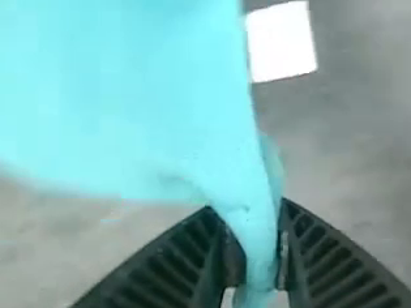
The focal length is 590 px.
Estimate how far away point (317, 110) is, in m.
0.321
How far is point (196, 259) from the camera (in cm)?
11.1
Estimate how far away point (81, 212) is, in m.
0.286
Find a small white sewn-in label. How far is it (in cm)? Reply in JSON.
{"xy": [282, 42], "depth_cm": 31.5}
